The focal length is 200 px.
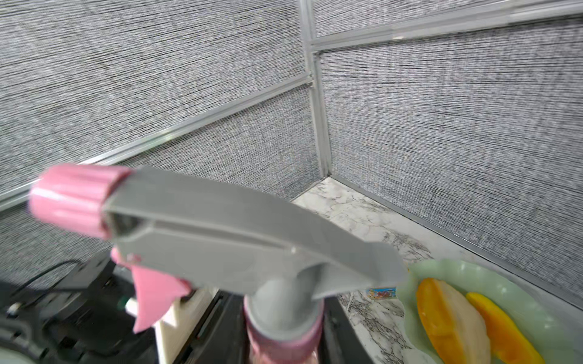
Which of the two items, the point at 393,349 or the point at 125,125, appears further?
the point at 125,125

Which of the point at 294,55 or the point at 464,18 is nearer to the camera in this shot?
the point at 464,18

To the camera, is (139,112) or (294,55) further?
(294,55)

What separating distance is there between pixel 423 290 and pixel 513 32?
43.6 centimetres

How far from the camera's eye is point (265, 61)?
0.639m

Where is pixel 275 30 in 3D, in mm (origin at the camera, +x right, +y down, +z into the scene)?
(-27, -420, 624)

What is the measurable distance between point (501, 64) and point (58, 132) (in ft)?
2.901

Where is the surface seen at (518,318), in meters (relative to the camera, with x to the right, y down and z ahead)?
(0.407, 0.229, 0.354)

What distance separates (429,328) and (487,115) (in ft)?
1.265

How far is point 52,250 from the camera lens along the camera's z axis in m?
0.510

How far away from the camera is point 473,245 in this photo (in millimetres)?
502

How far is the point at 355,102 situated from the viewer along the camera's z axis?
0.643 metres

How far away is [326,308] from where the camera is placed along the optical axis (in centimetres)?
7.3

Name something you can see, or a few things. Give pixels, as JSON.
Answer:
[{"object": "grey-and-pink nozzle", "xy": [221, 239]}]

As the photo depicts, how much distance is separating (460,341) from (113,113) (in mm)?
799

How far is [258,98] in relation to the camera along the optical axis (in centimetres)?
64.7

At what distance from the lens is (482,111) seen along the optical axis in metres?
0.399

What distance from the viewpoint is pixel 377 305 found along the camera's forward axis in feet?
1.461
